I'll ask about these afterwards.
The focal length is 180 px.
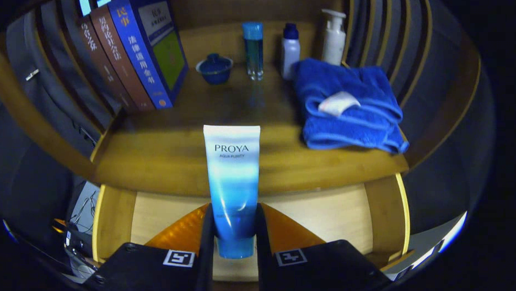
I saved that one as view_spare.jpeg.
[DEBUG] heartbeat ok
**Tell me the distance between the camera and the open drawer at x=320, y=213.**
29.9cm

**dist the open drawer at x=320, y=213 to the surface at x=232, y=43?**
45.9cm

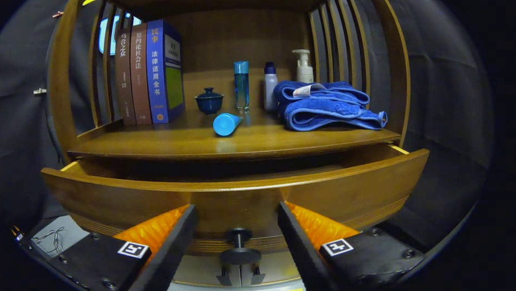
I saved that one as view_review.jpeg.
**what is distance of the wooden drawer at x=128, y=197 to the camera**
12.2cm

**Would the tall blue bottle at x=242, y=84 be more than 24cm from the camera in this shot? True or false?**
true

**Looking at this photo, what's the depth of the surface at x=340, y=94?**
26.2cm

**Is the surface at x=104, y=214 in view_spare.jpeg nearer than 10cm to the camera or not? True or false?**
false

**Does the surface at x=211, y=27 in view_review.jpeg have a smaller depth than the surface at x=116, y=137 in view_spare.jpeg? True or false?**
false

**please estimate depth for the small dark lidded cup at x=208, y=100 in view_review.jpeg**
39.5cm

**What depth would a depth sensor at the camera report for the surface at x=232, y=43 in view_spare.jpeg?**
36.2cm

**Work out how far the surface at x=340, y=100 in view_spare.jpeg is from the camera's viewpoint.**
21.0cm

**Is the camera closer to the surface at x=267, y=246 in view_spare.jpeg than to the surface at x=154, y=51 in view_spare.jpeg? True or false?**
true

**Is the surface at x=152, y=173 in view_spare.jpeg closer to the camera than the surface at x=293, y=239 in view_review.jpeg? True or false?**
false

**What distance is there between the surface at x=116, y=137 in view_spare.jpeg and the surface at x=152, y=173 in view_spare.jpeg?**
14.6cm

